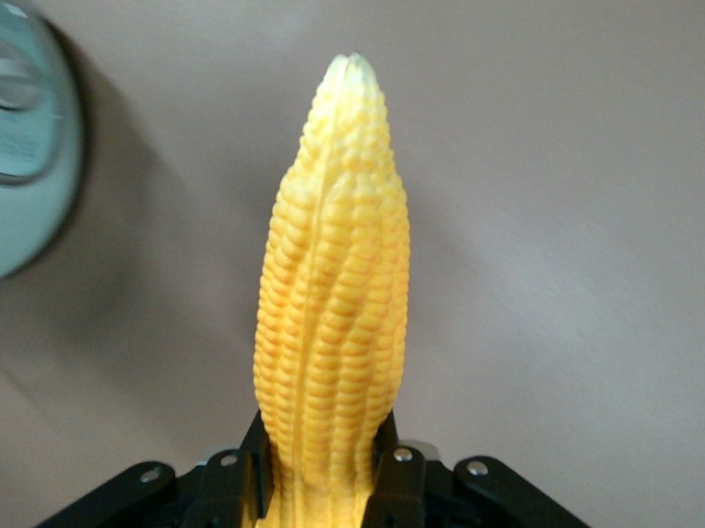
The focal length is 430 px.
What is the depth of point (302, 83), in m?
0.300
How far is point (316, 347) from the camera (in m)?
0.109
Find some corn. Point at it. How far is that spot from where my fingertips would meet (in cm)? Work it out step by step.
Where the fingertips would meet: at (327, 420), depth ≈ 16.4 cm
Corn: at (334, 285), depth ≈ 10.4 cm
Ahead = object depth - fingertip depth = 10.4 - 16.4 = -6.0 cm
Right of the fingertips ≈ 0.6 cm
Down from the fingertips ≈ -5.5 cm
Straight-line distance = √(ahead² + right² + down²) = √((-6.0)² + 0.6² + (-5.5)²) = 8.2 cm
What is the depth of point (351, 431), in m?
0.117
